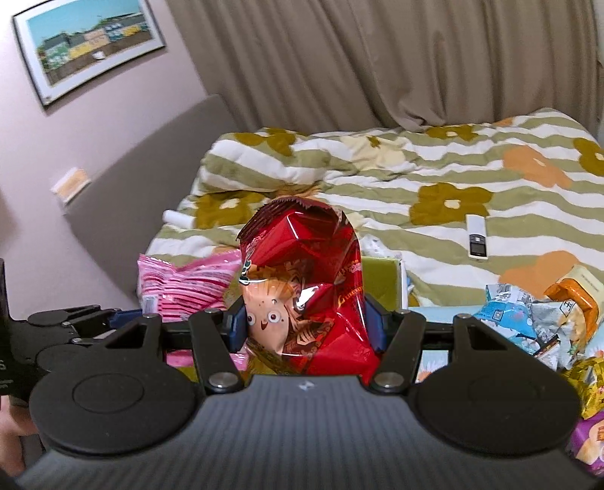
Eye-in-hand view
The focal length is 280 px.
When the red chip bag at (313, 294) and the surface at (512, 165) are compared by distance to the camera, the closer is the red chip bag at (313, 294).
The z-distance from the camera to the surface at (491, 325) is 27.3 cm.
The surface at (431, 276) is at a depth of 61.9 cm.
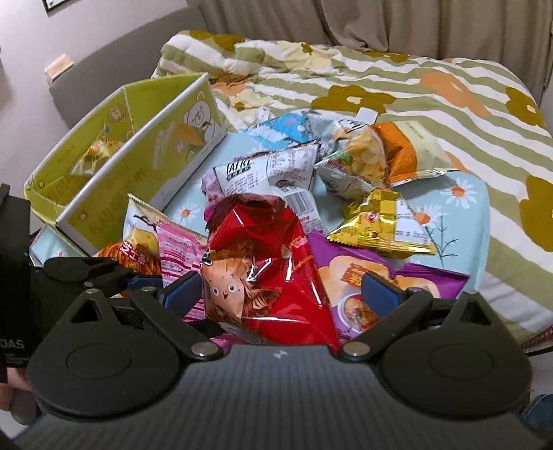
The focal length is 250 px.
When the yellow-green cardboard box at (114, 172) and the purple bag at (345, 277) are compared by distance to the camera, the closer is the purple bag.
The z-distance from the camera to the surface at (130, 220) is 24.7 cm.
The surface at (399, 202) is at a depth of 20.7 cm.
